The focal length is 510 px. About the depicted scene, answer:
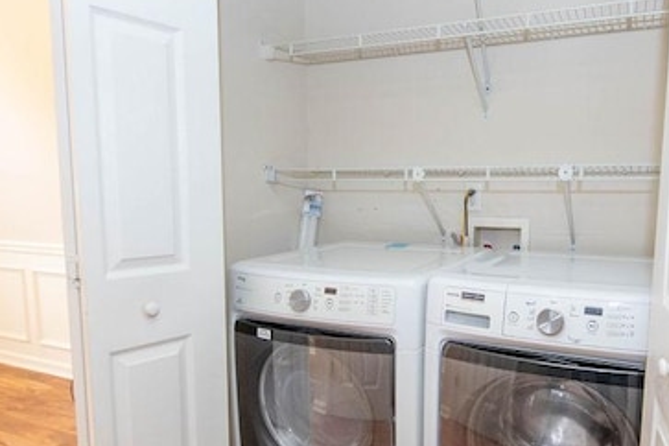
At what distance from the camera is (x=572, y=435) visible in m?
1.19

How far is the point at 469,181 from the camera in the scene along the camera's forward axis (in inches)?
79.1

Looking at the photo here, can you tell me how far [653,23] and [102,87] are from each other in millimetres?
1677

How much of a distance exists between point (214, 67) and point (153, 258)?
0.56 m

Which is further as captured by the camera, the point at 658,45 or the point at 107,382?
the point at 658,45

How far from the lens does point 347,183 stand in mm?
2310

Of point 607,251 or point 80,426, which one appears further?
point 607,251

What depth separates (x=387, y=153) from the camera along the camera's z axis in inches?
87.3

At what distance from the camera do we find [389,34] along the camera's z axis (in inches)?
77.0

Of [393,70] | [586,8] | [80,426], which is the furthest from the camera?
[393,70]

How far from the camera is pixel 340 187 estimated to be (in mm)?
2325

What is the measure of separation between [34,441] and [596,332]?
2.61 meters

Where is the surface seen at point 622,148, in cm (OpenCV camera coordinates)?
(102, -26, 172)

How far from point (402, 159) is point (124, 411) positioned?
1.39 m

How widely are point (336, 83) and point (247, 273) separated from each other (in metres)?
1.07

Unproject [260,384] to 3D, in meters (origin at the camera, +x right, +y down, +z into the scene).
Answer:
(-0.22, 0.51, 1.62)

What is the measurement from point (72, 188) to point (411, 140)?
1.31 m

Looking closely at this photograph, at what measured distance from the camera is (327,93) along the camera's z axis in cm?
234

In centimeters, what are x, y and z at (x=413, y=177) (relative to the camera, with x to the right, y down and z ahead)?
(31, -17, 193)

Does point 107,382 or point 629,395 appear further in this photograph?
point 107,382

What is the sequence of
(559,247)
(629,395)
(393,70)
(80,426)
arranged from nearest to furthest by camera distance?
(629,395) < (80,426) < (559,247) < (393,70)

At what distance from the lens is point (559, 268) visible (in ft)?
4.82

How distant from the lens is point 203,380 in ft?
4.93
